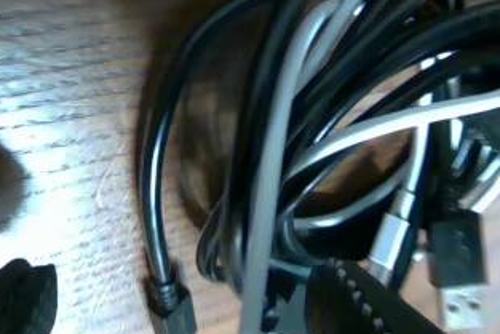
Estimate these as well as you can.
Question: Do you know how wide the plug at pixel [459, 280] is?
1: 30 mm
2: 16 mm
Answer: 2

Question: What's the z-distance of the plug at pixel [459, 280] from the camera?
1: 17 mm
2: 148 mm
3: 73 mm
4: 36 mm
Answer: 2

